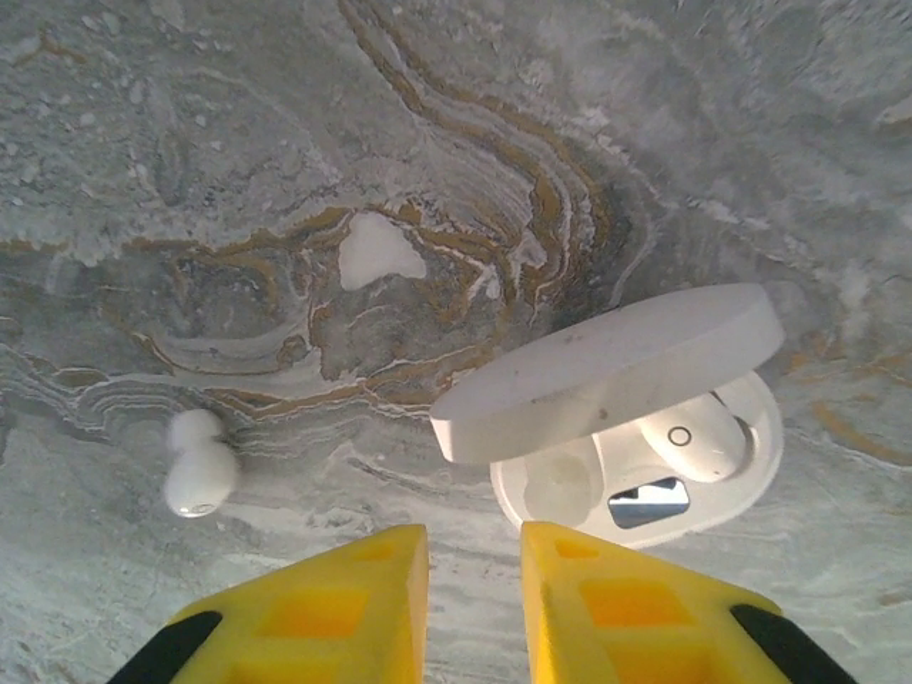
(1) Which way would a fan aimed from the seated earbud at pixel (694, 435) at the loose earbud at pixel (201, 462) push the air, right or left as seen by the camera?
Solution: left
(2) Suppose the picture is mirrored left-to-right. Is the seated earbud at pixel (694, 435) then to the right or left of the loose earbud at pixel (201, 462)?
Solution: left
